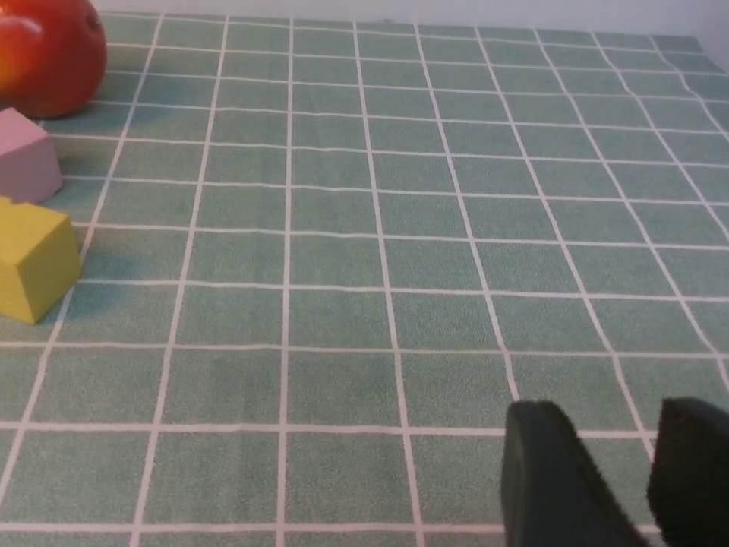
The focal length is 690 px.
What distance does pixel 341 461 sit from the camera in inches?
9.99

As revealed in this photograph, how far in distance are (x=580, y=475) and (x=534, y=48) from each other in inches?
19.53

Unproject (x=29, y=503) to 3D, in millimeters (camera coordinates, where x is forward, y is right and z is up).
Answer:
(229, -114, -78)

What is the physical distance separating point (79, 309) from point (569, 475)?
255 millimetres

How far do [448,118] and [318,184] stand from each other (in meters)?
0.113

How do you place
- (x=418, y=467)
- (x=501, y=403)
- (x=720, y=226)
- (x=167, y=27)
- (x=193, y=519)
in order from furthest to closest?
(x=167, y=27) > (x=720, y=226) > (x=501, y=403) > (x=418, y=467) > (x=193, y=519)

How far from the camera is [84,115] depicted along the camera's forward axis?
0.407 meters

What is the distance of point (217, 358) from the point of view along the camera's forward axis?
283 millimetres

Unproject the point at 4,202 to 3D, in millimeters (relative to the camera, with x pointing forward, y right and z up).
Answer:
(287, -152, 30)

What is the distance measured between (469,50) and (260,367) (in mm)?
337

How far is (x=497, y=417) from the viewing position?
276 millimetres

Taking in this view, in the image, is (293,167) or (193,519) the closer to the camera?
(193,519)

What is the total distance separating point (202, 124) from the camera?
41.3 centimetres

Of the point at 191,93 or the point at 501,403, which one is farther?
the point at 191,93

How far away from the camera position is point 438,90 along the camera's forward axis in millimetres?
472

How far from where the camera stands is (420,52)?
512mm

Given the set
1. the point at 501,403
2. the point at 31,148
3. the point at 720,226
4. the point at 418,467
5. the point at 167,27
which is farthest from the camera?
the point at 167,27

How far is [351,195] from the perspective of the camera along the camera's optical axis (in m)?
0.376

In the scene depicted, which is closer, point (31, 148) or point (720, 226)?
point (31, 148)

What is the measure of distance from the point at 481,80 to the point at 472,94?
2.1 centimetres

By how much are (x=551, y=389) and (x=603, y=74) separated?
1.014 feet

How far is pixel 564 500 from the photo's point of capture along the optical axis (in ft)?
0.277

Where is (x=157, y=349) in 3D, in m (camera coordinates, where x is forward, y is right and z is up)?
(0.283, -0.086, -0.032)
